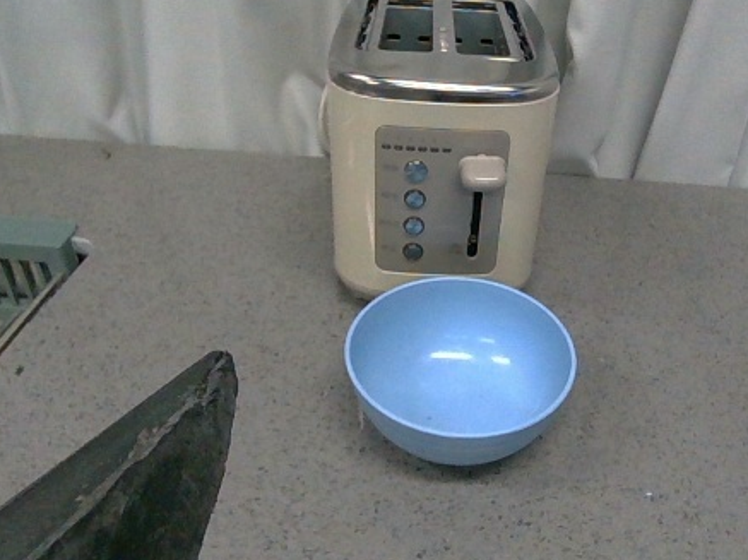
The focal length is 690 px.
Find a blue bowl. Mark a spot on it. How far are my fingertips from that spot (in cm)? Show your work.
Where the fingertips would meet: pixel (509, 395), depth: about 10.2 cm
Blue bowl: pixel (459, 362), depth: about 46.3 cm
Ahead = object depth - fingertip depth = 46.3 - 10.2 = 36.1 cm
Right of the fingertips: about -0.2 cm
Down from the fingertips: about 5.3 cm
Total distance = sqrt(ahead^2 + right^2 + down^2) = sqrt(36.1^2 + (-0.2)^2 + 5.3^2) = 36.5 cm
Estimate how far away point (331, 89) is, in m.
0.431
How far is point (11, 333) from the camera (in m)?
0.478
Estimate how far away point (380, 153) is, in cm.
43.3
